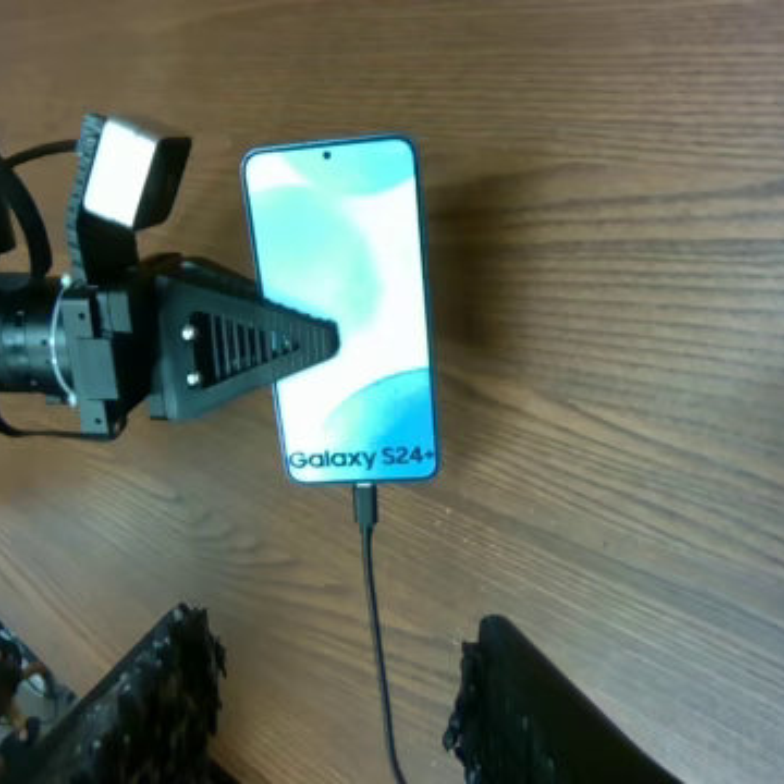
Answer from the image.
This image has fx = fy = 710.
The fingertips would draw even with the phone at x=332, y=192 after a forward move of 23 centimeters.
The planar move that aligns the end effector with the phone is 1 centimeter left and 2 centimeters up.
